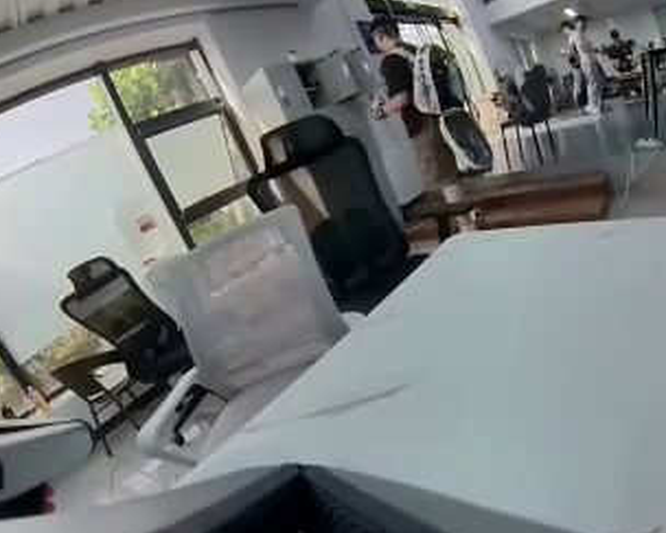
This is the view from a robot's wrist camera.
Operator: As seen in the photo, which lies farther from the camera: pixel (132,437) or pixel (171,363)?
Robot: pixel (132,437)
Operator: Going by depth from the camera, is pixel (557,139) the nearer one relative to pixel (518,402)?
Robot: no
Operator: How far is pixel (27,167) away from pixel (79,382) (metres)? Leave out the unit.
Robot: 1.71
